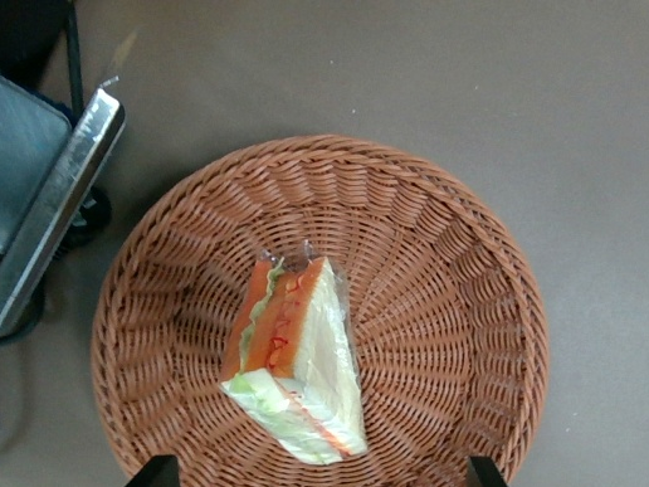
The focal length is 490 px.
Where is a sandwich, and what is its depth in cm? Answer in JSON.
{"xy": [298, 360], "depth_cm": 23.8}
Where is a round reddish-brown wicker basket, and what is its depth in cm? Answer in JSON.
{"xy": [442, 227], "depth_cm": 32.2}
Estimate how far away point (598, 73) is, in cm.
34.5
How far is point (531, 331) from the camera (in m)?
0.31
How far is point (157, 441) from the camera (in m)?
0.33
